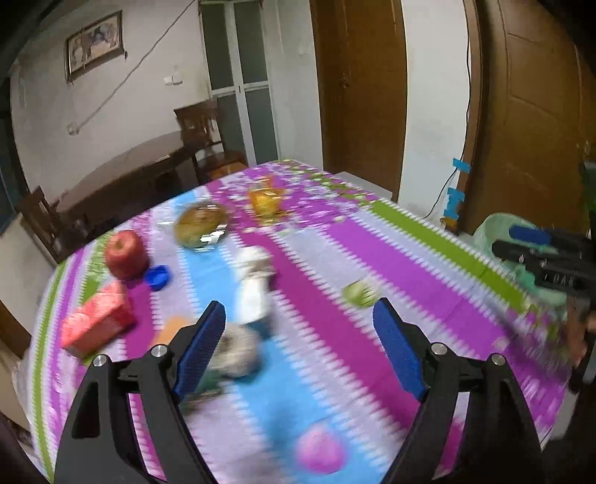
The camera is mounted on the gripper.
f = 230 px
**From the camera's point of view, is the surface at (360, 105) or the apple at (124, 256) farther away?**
surface at (360, 105)

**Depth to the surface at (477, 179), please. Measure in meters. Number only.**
1.18

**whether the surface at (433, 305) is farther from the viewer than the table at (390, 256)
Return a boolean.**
False

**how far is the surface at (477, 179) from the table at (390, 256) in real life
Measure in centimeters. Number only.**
149

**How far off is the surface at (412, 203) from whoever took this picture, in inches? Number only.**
61

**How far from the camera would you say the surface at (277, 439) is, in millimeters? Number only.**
137

